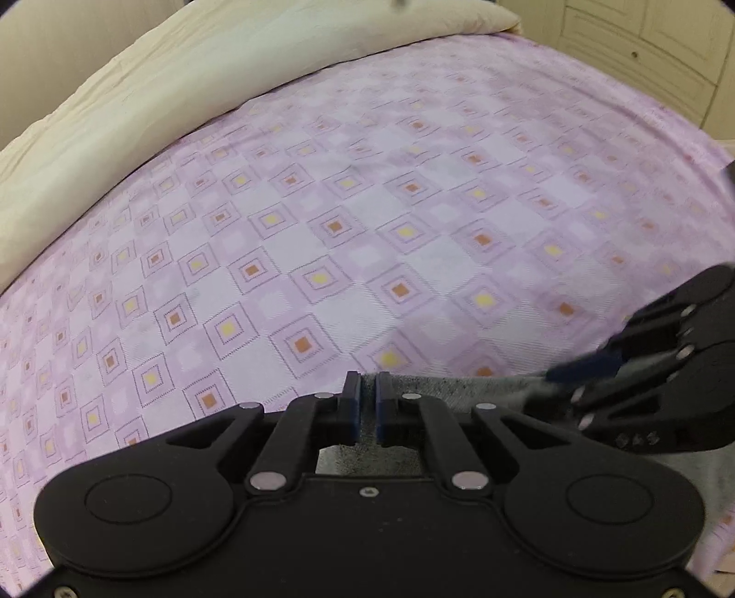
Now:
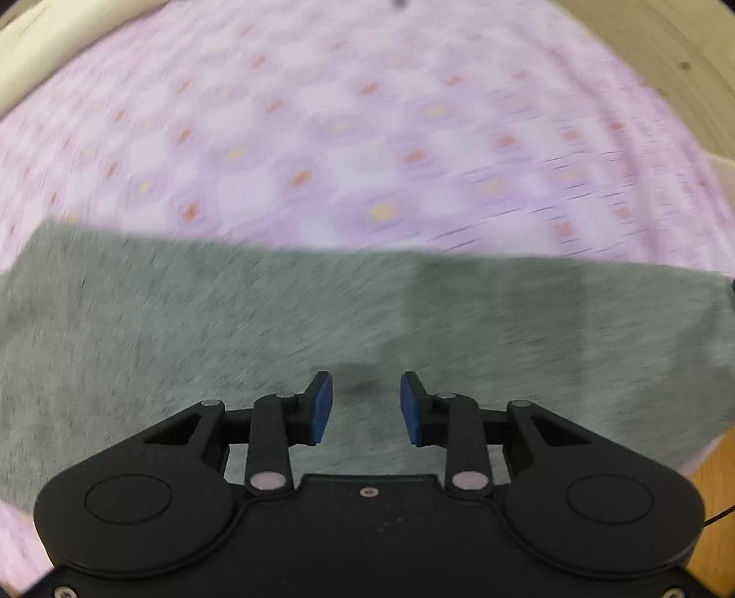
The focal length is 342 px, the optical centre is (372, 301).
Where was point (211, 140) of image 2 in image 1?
[507, 233]
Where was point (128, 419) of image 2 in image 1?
hidden
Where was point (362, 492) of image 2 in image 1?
on the gripper
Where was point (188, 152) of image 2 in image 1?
[494, 246]
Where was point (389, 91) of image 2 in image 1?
[585, 174]
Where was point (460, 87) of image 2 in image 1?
[610, 161]
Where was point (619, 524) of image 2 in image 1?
on the gripper
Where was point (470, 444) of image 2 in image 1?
on the gripper
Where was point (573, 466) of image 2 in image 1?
on the gripper
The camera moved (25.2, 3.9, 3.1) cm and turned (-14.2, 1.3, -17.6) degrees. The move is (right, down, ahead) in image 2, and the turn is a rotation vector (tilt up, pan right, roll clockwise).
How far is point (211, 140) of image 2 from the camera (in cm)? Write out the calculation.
In image 1: (507, 233)
Lens distortion: too large to triangulate
Depth by eye ≈ 21.9 cm
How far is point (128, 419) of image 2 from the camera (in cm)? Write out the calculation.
In image 1: hidden, so can't triangulate
Depth by eye ≈ 16.1 cm
